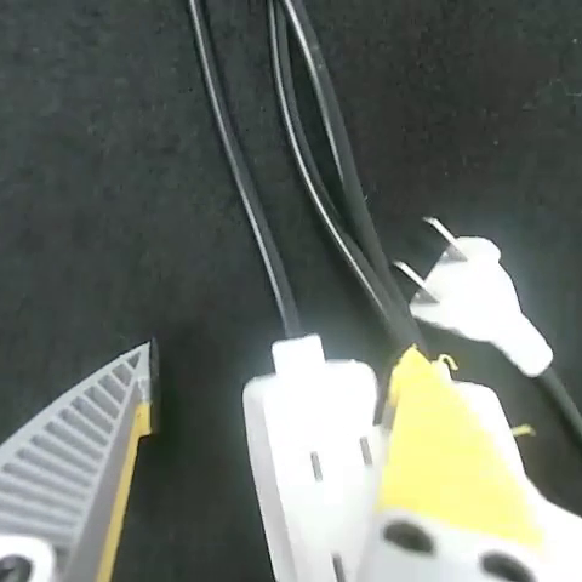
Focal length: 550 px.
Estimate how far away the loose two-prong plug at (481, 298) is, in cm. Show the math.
Real span ≈ 1.9 cm
Edge pixels: (462, 336), (500, 263)
Span in pixels = √((500 − 462)² + (336 − 263)²) = 82 px
Depth = focal length × real span / span in pixels = 550 × 1.9 / 82 = 12.7 cm
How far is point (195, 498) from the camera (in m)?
0.124
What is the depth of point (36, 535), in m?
0.078
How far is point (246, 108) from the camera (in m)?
0.122
